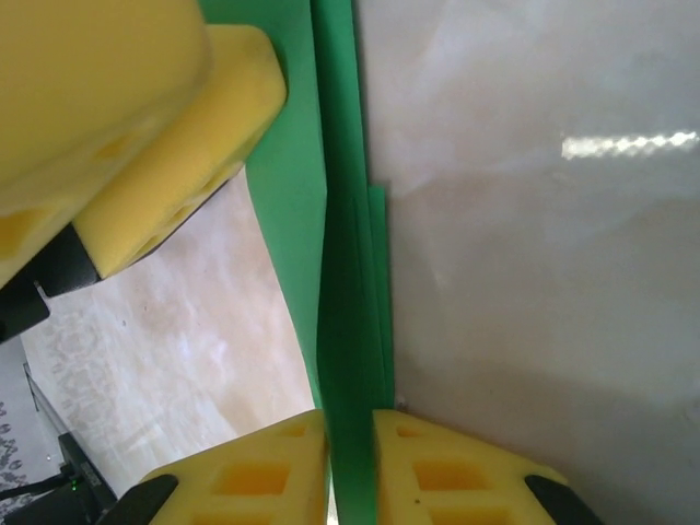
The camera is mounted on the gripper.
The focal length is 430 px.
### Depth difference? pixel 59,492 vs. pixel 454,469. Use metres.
0.297m.

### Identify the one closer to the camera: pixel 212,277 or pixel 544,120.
Pixel 544,120.

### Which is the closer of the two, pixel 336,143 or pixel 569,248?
Pixel 569,248.

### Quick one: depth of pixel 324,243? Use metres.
0.092m.

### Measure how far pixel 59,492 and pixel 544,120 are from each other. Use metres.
0.468m.

